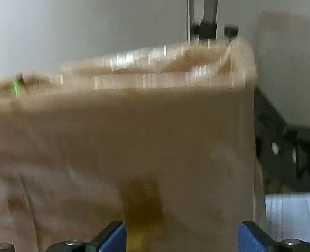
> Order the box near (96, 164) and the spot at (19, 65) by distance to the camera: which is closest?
box near (96, 164)
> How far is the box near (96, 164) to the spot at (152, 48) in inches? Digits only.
52.7
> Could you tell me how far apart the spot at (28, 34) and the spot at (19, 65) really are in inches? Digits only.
4.9
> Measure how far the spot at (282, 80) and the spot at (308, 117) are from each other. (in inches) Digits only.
7.4
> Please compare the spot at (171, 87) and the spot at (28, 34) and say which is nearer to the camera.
spot at (171, 87)
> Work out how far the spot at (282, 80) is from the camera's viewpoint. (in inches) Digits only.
50.4
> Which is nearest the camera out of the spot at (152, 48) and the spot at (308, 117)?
spot at (308, 117)
